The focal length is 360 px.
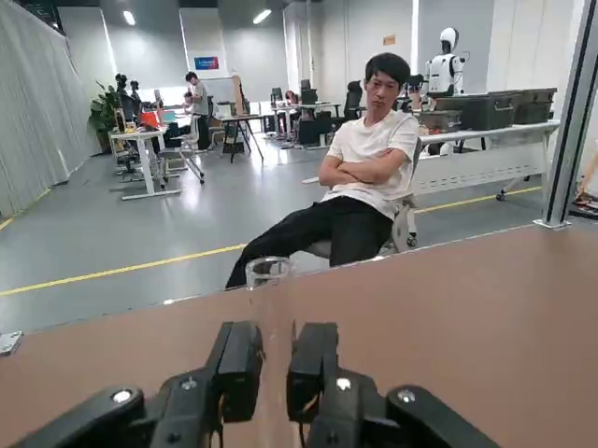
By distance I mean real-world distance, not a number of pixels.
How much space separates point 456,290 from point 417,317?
4.39 inches

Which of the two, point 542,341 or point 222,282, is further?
point 222,282

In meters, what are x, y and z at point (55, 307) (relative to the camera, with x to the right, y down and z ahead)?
(-1.468, 0.476, 2.135)

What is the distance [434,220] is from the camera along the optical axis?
297.7 centimetres

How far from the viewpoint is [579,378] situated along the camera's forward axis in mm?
419

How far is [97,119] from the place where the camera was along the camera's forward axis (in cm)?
690.7

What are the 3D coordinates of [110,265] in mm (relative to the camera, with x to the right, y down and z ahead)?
(-1411, 279, 2653)

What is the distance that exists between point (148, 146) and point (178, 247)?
7.879ft

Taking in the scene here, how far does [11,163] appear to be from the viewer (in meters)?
4.14

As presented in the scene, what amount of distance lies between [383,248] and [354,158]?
45.2 centimetres

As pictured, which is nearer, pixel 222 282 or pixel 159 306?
pixel 159 306

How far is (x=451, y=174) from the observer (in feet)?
8.76

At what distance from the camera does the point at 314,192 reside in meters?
4.14

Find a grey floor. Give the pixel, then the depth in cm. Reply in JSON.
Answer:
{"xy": [113, 234], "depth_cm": 323.7}

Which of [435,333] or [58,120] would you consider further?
[58,120]

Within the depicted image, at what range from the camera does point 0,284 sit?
2.46m

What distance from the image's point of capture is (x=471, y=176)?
2.71 m

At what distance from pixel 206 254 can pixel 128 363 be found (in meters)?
2.30

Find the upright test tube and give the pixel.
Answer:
(269, 309)

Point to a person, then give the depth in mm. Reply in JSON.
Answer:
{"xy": [364, 178], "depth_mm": 1605}
